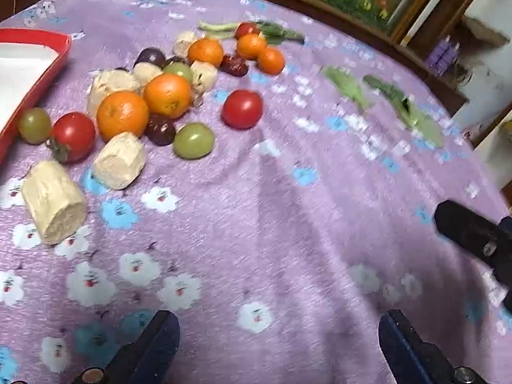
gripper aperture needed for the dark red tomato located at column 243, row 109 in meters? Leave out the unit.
0.031
